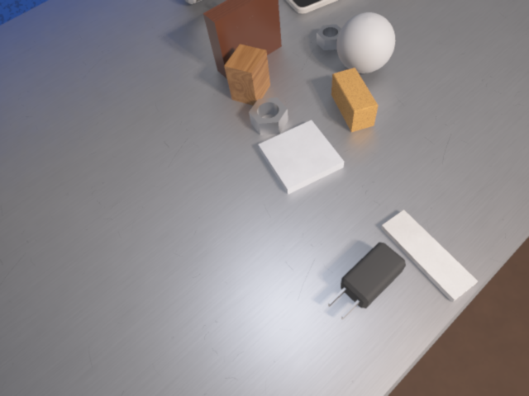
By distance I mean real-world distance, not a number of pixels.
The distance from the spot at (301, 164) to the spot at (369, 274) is 0.12 meters.
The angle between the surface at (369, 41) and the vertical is 41°.
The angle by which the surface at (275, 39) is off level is 90°.
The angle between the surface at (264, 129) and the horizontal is 90°.
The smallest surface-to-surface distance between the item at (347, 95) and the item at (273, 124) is 0.05 meters.
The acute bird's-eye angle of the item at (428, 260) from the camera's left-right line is 56°.
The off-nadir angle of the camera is 31°.
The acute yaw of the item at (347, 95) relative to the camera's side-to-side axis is 74°.
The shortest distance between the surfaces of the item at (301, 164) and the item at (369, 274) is 0.08 meters.
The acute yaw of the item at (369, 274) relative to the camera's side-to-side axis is 42°.
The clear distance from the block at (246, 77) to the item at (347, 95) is 0.07 meters.
